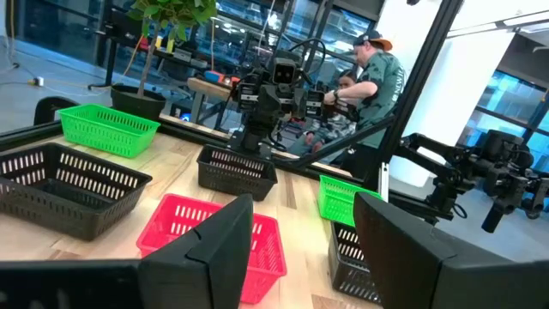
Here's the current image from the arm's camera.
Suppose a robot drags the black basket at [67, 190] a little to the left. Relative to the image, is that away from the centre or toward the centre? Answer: Away from the centre.
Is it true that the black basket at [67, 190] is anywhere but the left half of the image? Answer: No.
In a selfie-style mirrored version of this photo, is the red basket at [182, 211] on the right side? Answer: Yes.
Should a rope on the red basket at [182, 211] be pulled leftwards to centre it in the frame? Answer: No.
